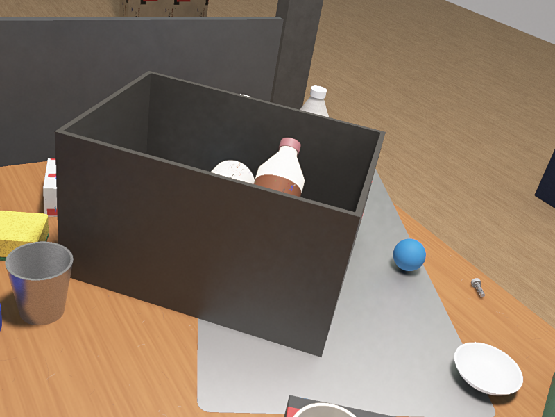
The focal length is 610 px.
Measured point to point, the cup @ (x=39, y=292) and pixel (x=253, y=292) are 25.8 centimeters apart.
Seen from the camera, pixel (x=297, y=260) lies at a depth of 73.4 centimeters.
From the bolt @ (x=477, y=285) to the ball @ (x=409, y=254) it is 12.3 centimeters.
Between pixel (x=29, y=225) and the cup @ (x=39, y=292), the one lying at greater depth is pixel (x=29, y=225).
